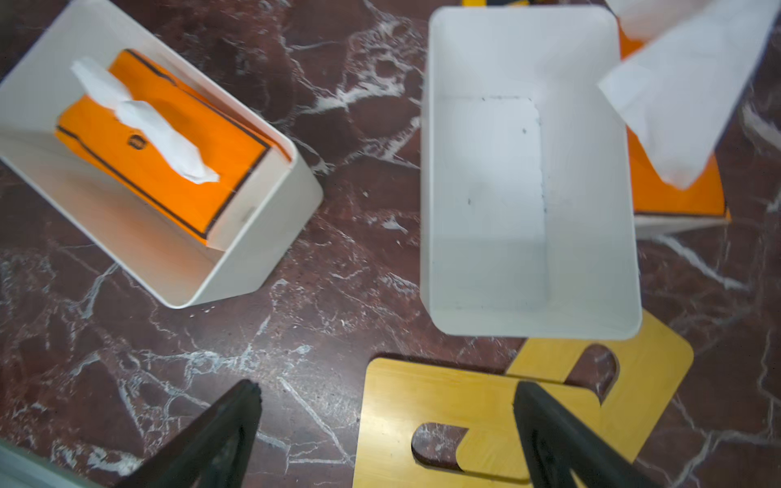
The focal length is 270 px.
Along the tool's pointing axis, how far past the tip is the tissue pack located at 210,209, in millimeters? I'd say 122 mm.
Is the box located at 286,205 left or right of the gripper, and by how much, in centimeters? Approximately 7.5 cm left.
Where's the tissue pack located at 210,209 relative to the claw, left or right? Left, I think.
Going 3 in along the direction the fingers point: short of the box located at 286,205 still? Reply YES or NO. YES.
